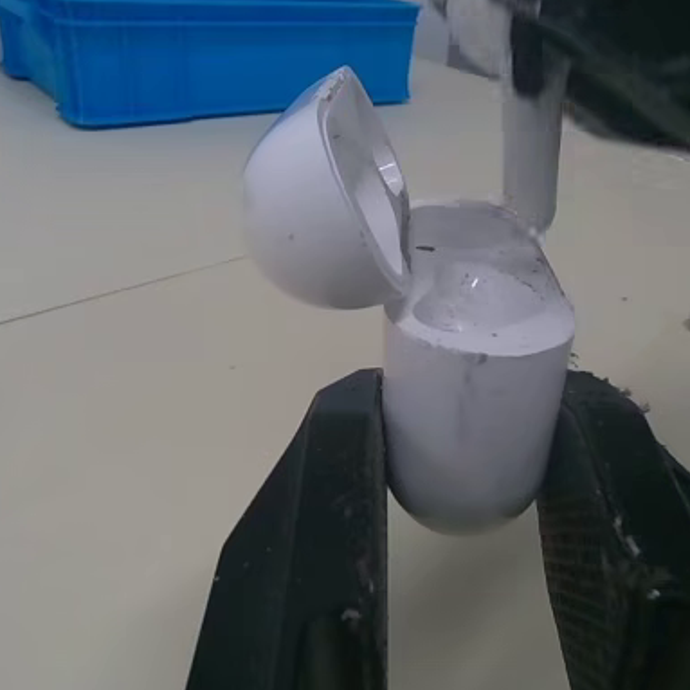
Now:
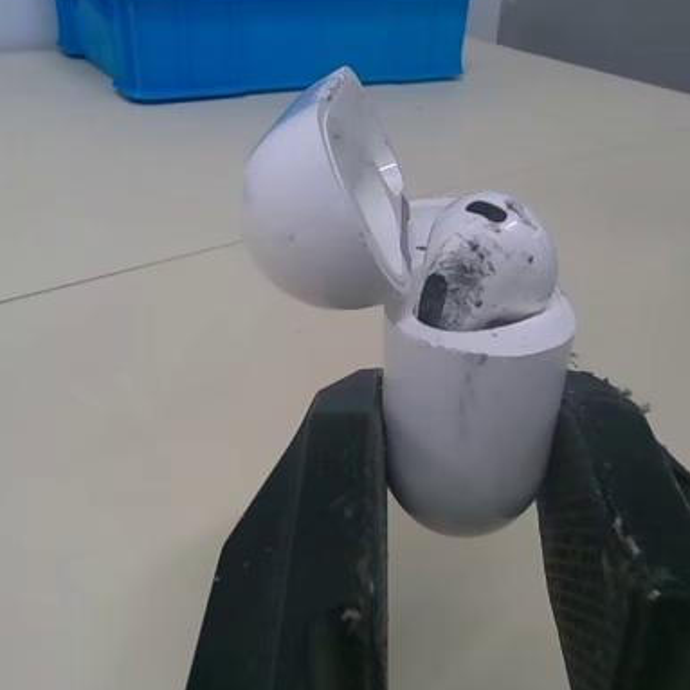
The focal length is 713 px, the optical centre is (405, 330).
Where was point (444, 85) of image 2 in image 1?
[391, 109]
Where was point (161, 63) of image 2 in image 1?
[106, 89]
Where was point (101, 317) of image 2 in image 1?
[40, 354]
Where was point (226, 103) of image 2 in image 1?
[172, 128]
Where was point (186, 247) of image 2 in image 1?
[127, 280]
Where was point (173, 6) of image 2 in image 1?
[118, 33]
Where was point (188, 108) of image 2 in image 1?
[133, 134]
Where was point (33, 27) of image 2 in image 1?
out of view
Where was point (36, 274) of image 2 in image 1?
out of view
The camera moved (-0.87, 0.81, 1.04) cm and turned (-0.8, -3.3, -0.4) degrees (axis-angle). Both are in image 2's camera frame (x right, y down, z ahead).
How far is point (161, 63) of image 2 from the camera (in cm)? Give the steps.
In image 1: (106, 89)
Lens distortion: small
Corrected for the turn = (106, 89) rotated by (0.8, 3.3, 0.4) degrees = (154, 81)
Disparity in y = 81 - 63 = 18 px
Pixels from centre = 81 - 330 = -249 px
Depth = (focal length * move down - pixels from centre * move ahead) / disparity = (713 * 0.81 - (-249) * 1.04) / 18 = (577.53 - (-258.96)) / 18 = 836.49 / 18 = 46.5 cm
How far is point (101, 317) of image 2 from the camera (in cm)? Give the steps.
In image 1: (40, 354)
Lens distortion: small
Corrected for the turn = (40, 354) rotated by (0.8, 3.3, 0.4) degrees = (90, 341)
Disparity in y = 341 - 317 = 24 px
Pixels from centre = 341 - 330 = 11 px
Depth = (focal length * move down - pixels from centre * move ahead) / disparity = (713 * 0.81 - 11 * 1.04) / 24 = (577.53 - 11.44) / 24 = 566.09 / 24 = 23.6 cm
